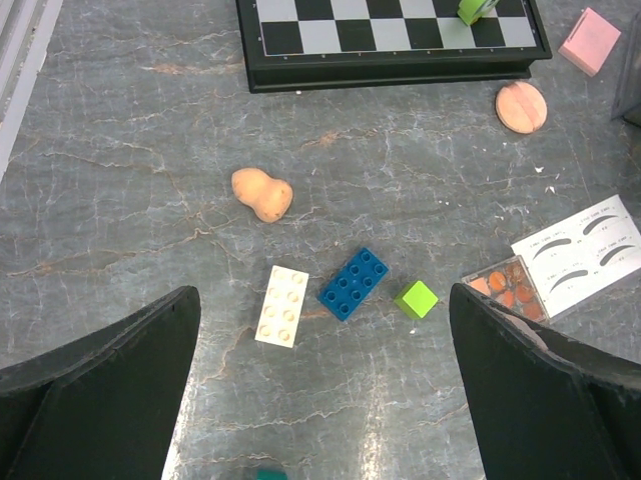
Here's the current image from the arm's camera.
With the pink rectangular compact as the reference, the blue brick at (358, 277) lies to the left in the picture.
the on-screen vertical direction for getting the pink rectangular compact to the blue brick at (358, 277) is down
